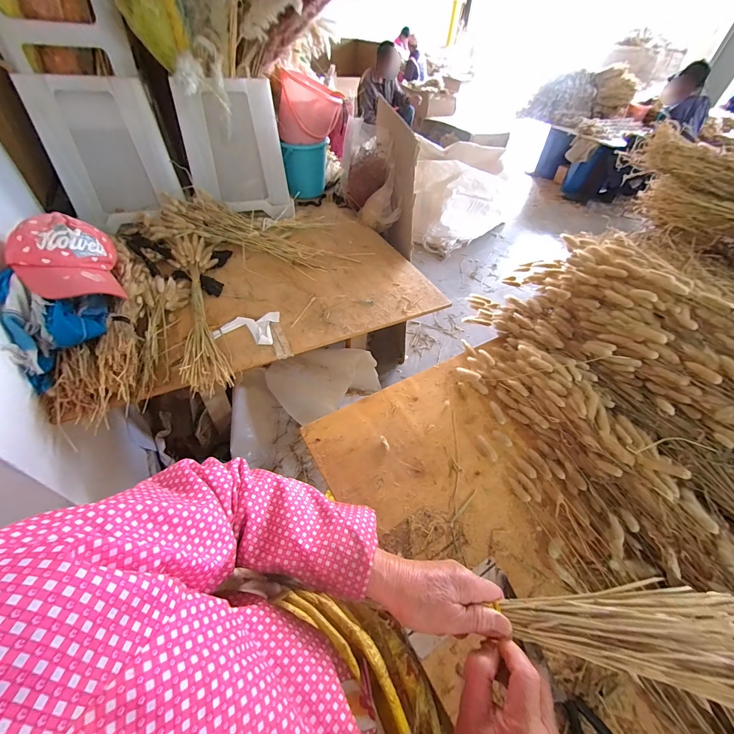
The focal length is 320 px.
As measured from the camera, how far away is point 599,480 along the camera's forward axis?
0.510m

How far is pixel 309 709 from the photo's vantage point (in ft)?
0.786

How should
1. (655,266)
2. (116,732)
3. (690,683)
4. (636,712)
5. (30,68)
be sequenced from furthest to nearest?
1. (30,68)
2. (655,266)
3. (636,712)
4. (690,683)
5. (116,732)

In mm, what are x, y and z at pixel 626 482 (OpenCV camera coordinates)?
(391, 173, 482)

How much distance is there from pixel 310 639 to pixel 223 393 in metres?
0.893

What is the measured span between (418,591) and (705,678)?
0.736 ft

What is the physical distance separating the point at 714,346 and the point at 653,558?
0.345m

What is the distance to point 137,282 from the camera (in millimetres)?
721

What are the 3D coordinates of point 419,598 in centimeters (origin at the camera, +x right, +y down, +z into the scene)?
(4.9, 21.5, 29.9)

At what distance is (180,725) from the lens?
0.161m

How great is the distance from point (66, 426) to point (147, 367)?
6.14 inches

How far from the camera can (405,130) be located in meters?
0.900

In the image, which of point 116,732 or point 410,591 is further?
point 410,591

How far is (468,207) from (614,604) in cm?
229.5

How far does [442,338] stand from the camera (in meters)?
1.629

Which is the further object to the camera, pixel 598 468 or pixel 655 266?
pixel 655 266

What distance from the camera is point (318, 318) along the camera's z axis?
2.648 feet

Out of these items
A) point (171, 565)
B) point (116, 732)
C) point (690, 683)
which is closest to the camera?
point (116, 732)

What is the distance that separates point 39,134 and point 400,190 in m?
0.912

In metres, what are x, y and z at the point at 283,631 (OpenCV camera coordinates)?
(-0.072, 0.227, 0.276)

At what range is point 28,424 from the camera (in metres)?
0.537

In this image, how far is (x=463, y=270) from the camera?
81.92 inches

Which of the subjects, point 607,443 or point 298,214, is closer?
point 607,443
